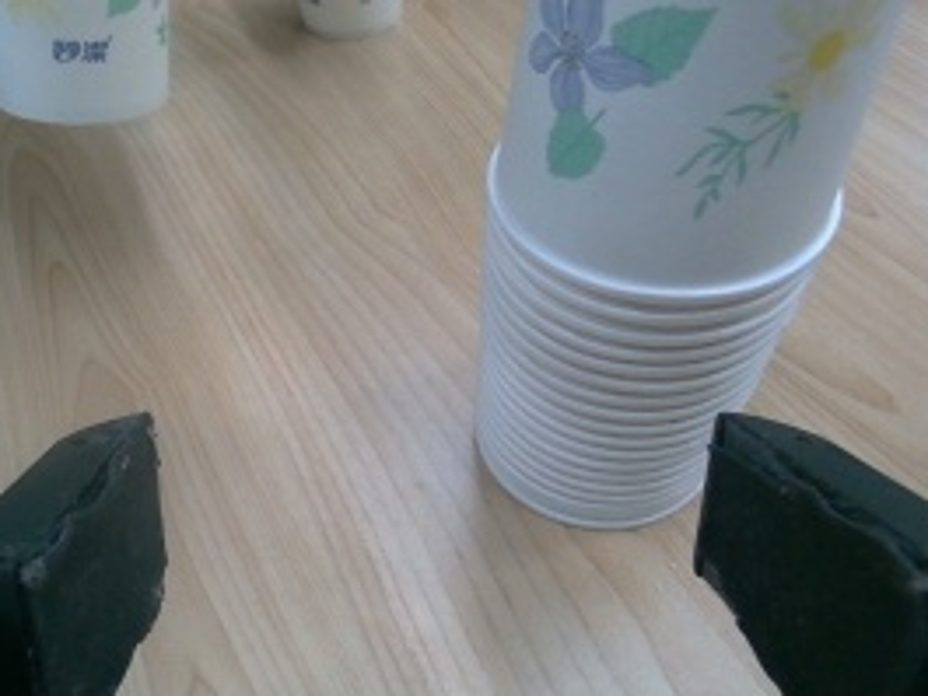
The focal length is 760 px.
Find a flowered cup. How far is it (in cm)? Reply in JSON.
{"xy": [688, 113], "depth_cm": 11.9}
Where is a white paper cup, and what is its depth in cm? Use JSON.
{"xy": [75, 54], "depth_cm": 21.4}
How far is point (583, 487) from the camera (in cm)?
20.4
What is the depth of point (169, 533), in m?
0.231
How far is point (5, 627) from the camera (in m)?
0.065
